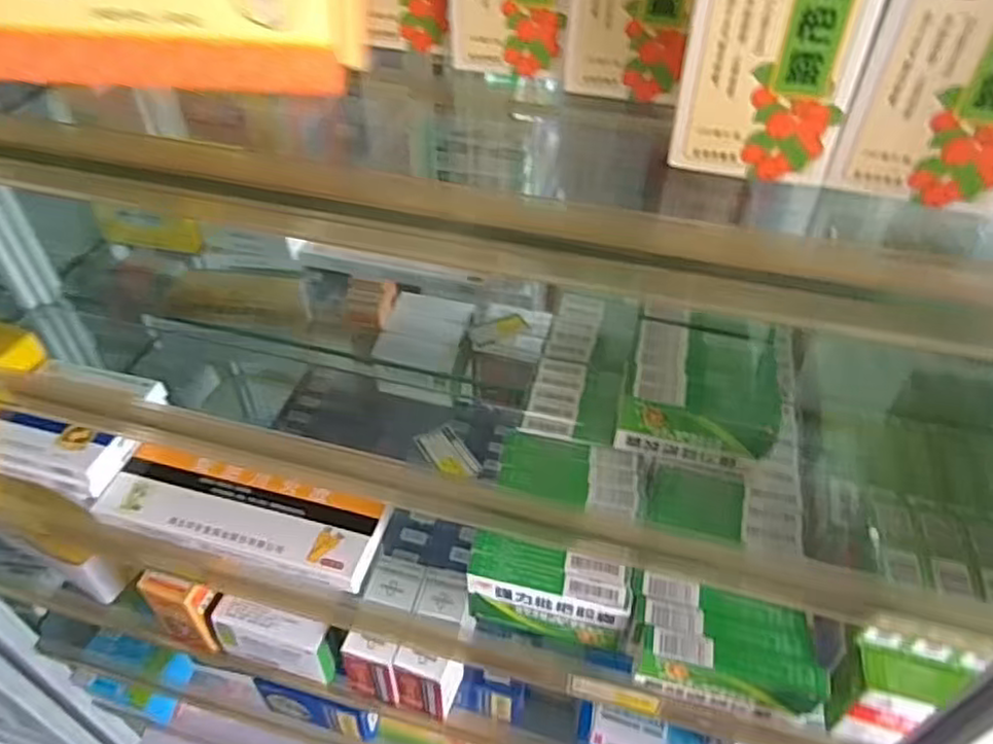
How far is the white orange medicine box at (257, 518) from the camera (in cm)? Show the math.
Opposite edges: (114, 478), (376, 554)
Real size ≈ 25.0 cm
Apparent size = √((376 − 114)² + (554 − 478)²) = 273 px
Focal length ≈ 690 px
Depth = focal length × real size / apparent size = 690 × 25.0 / 273 = 63.2 cm
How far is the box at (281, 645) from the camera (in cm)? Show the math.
Opposite edges: (210, 619), (335, 658)
Real size ≈ 13.4 cm
Apparent size = √((335 − 210)² + (658 − 619)²) = 131 px
Depth = focal length × real size / apparent size = 690 × 13.4 / 131 = 70.6 cm
